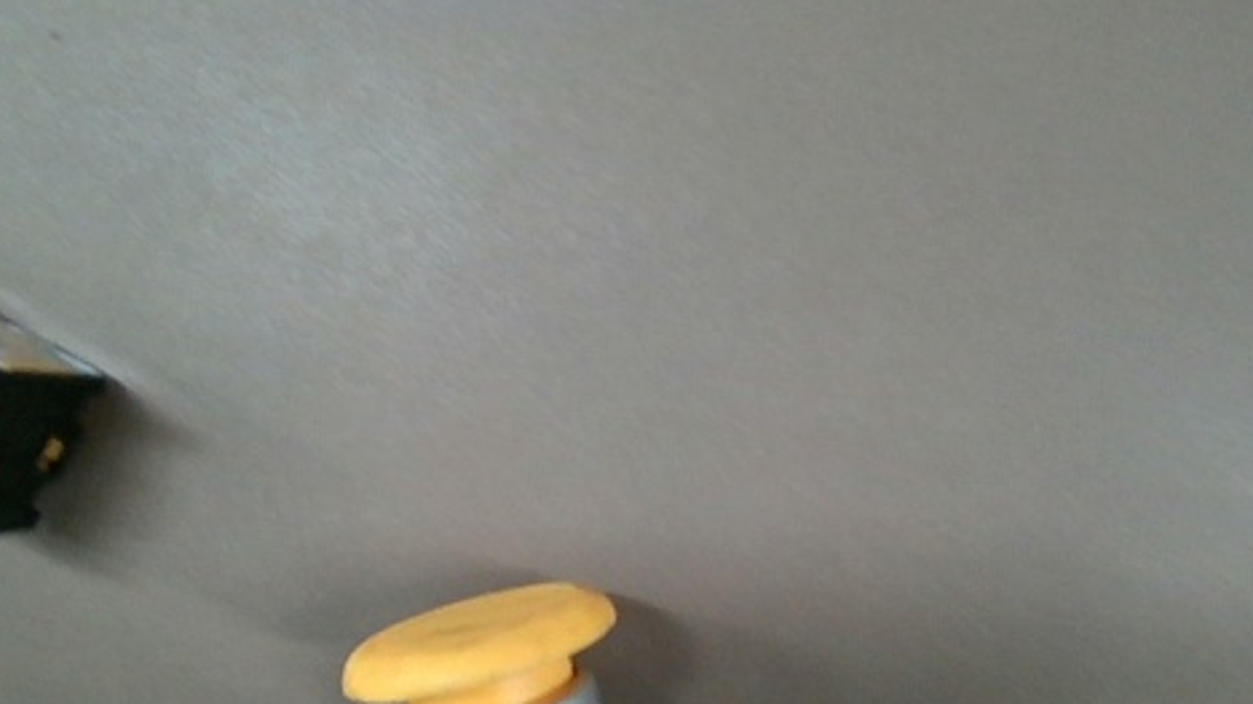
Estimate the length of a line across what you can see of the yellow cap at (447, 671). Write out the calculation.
Real size ≈ 3.7 cm
Endpoints: (351, 698), (609, 628)
Size in pixels = √((609 − 351)² + (698 − 628)²) = 267 px
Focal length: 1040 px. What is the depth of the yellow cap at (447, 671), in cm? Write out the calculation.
Depth = focal length × real size ÷ size in pixels = 1040 × 3.7 ÷ 267 = 14.4 cm
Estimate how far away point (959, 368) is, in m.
0.161
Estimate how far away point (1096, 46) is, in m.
0.159
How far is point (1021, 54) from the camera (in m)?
0.160
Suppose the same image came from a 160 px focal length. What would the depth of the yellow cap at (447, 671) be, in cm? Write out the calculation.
Depth = focal length × real size ÷ size in pixels = 160 × 3.7 ÷ 267 = 2.2 cm
